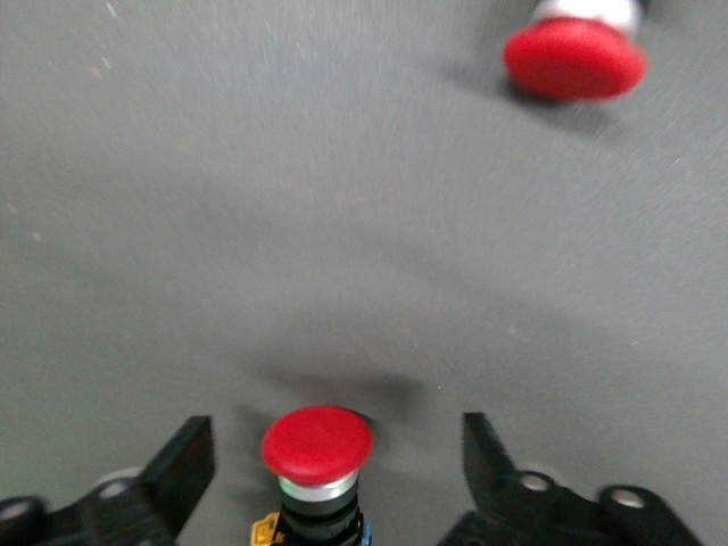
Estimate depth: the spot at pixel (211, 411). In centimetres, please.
Relative to the camera, the spot at pixel (211, 411) sits at a depth of 18.1 centimetres.

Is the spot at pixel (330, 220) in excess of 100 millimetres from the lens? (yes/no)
Yes

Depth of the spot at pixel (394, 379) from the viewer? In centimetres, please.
Relative to the camera, the spot at pixel (394, 379) sits at a depth of 17.2 centimetres.

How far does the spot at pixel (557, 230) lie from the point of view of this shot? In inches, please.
The spot at pixel (557, 230) appears at a camera distance of 6.2 inches.

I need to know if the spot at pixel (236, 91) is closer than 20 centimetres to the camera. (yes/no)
Yes

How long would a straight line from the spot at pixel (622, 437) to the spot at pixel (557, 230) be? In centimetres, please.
The 3D distance between the spot at pixel (622, 437) and the spot at pixel (557, 230) comes to 8.8 centimetres.

